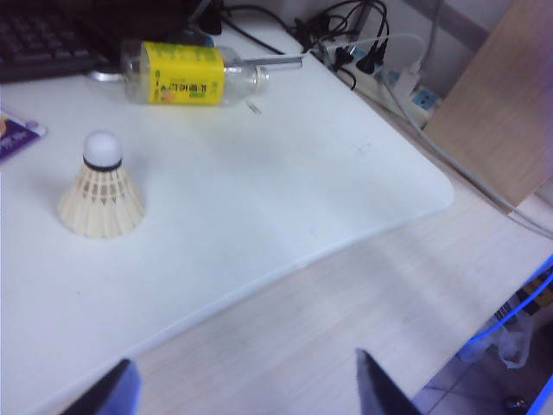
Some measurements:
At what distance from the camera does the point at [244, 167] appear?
It's roughly 0.432 meters from the lens.

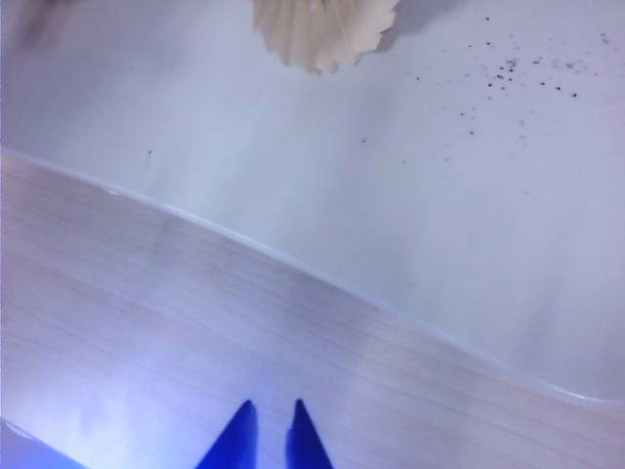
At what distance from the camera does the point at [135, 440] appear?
It's roughly 0.252 meters from the lens.

